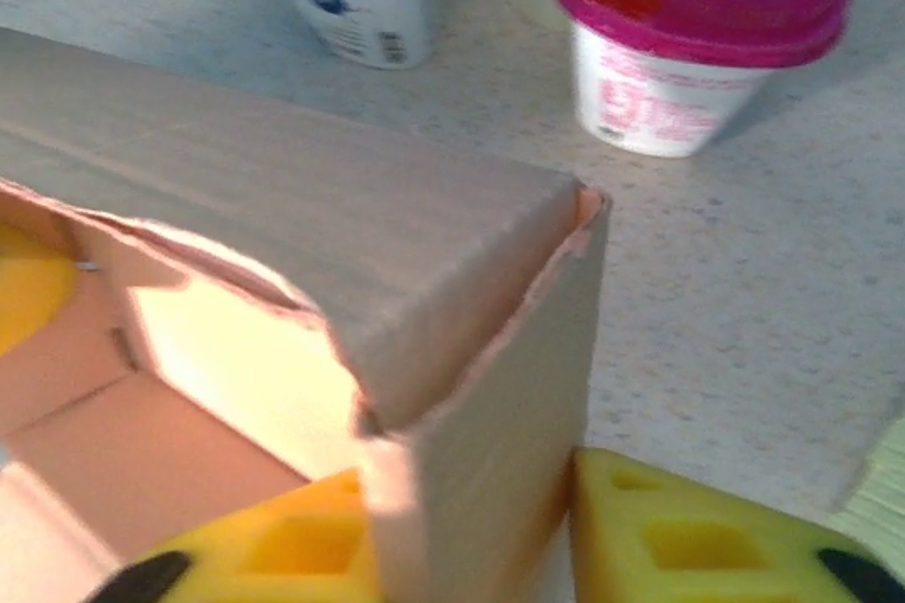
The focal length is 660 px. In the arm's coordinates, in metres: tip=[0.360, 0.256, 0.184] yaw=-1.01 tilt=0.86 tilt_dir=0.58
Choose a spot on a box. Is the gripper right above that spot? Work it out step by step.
Box: at (368, 216)
Where the gripper would land: (497, 484)
Error right in the image ≈ -0.013 m
Error up in the image ≈ 0.023 m
Image right, in the arm's axes = (cos(yaw), sin(yaw)) = (cos(-1.01), sin(-1.01)) = (0.532, -0.847)
Image up, in the arm's axes = (-sin(yaw), cos(yaw)) = (0.847, 0.532)
Move = error right * image right + error up * image up = -0.013 * (0.532, -0.847) + 0.023 * (0.847, 0.532) = (0.013, 0.023) m
Target = tip + move = (0.360, 0.256) + (0.013, 0.023) = (0.373, 0.279) m
Length of the move = sqrt(0.013^2 + 0.023^2) = 0.026 m
Lined up (within 0.02 m)? 0.026 >= 0.02, so no
